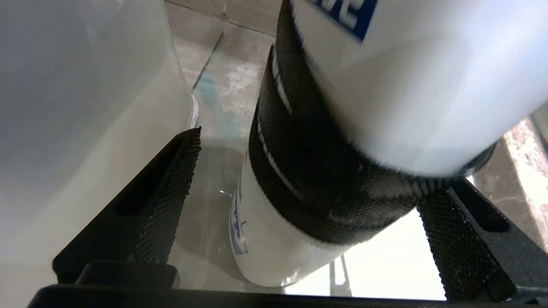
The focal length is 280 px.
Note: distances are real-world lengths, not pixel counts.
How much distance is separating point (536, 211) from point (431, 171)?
0.252m

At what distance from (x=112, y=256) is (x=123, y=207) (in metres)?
0.018

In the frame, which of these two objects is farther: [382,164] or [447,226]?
[447,226]

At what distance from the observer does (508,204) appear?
24.9cm

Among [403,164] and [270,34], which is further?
[270,34]

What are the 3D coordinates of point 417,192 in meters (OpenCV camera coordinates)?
(0.038, 0.010, 0.072)

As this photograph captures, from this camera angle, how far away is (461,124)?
0.174ft

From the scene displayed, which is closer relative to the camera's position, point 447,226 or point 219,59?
point 447,226

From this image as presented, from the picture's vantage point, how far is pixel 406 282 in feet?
0.697

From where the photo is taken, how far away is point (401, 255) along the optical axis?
0.222 metres

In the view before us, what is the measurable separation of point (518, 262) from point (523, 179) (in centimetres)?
24.3

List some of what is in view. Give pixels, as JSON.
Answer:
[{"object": "white bottle", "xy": [274, 239]}]

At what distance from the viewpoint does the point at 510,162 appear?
260 millimetres

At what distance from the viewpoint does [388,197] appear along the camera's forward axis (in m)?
0.071

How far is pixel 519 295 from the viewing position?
0.063m

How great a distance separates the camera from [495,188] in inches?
10.44

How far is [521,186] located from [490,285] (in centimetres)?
24.5

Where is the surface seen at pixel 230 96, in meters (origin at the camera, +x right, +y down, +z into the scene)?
(-0.049, -0.068, 0.320)
